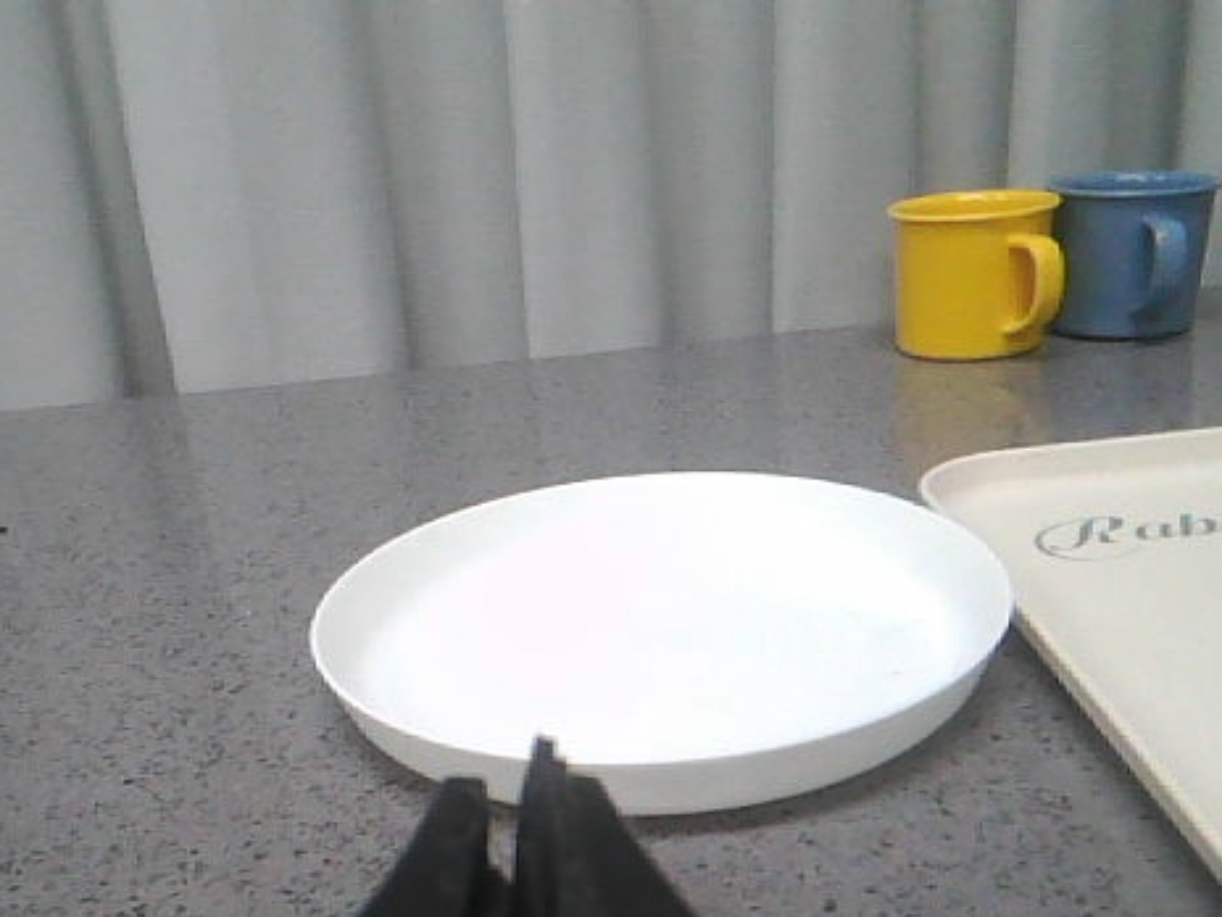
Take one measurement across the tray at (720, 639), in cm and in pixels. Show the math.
Actual size ≈ 17.1 cm
Edge pixels: (312, 642), (996, 642)
Size in pixels = 996 - 312 = 684 px
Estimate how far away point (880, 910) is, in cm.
24.6
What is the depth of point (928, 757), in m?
0.295
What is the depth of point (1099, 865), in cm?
25.2
